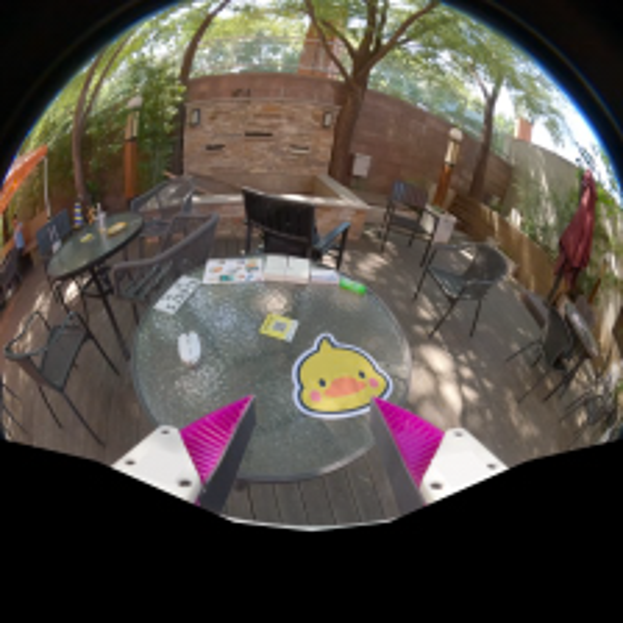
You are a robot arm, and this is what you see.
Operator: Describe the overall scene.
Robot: This is a shaded outdoor patio with wooden decking, dark metal chairs and round tables, seen through a fisheye lens. A gripper with pink and grey fingers reaches over a glass-topped table holding a few small items, including a yellow cartoon cutout. Behind it are a stone-faced wall, trees and greenery.
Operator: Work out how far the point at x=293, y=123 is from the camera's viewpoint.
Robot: 317 cm
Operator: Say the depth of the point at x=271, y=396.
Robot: 50 cm
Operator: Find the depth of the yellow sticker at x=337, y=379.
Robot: 56 cm
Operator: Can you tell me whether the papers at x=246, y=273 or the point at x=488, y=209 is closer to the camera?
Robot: the papers at x=246, y=273
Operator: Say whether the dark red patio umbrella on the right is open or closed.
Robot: Closed
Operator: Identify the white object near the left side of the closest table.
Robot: It looks like a white computer mouse.
